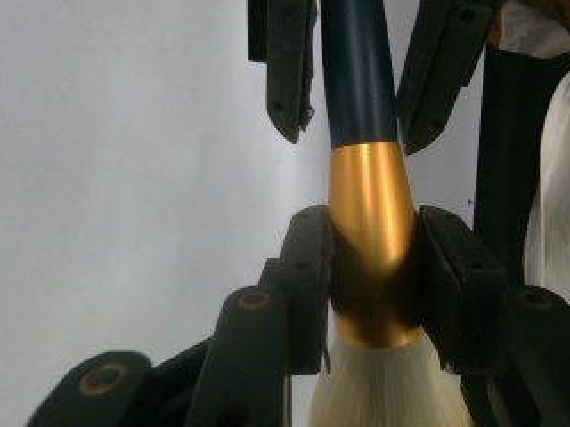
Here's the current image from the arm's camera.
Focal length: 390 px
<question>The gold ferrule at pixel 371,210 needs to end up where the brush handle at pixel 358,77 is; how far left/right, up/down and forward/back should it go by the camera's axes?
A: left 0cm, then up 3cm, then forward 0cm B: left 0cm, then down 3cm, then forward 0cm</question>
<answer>A</answer>
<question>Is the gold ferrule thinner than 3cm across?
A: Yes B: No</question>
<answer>A</answer>
